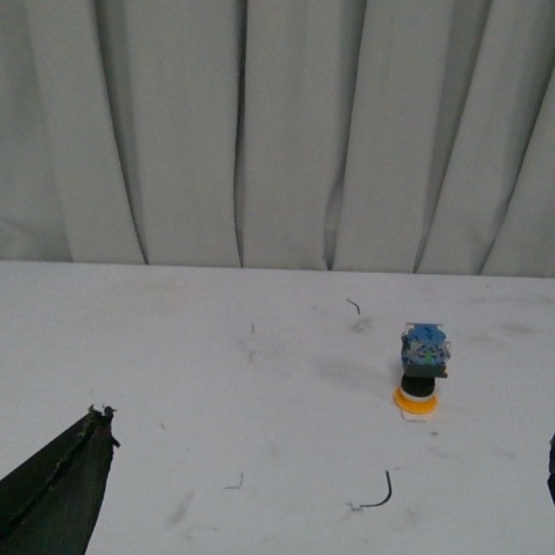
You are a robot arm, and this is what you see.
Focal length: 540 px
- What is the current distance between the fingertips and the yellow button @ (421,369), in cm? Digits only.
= 37.2
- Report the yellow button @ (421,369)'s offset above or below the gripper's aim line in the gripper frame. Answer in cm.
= 20.6 down
